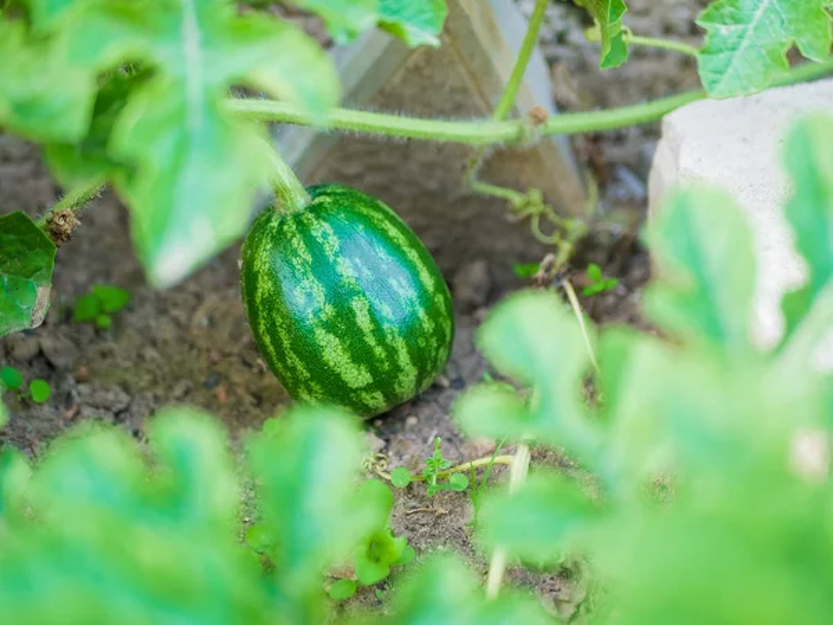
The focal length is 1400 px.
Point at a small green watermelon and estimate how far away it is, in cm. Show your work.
Position in the image: (345, 302)
Opposite edges: (275, 210), (411, 396)
Span in the image = √((411 − 275)² + (396 − 210)²) = 230 px
Physical span ≈ 13.2 cm
Distance from the camera = focal length × physical span / span in the image = 1400 × 13.2 / 230 = 80.3 cm
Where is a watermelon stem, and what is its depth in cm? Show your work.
Position in the image: (288, 188)
Opposite edges: (272, 150), (297, 210)
Span in the image = √((297 − 272)² + (210 − 150)²) = 65 px
Physical span ≈ 3.8 cm
Distance from the camera = focal length × physical span / span in the image = 1400 × 3.8 / 65 = 81.8 cm
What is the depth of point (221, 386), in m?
0.917
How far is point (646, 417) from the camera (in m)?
0.499
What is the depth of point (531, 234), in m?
1.013
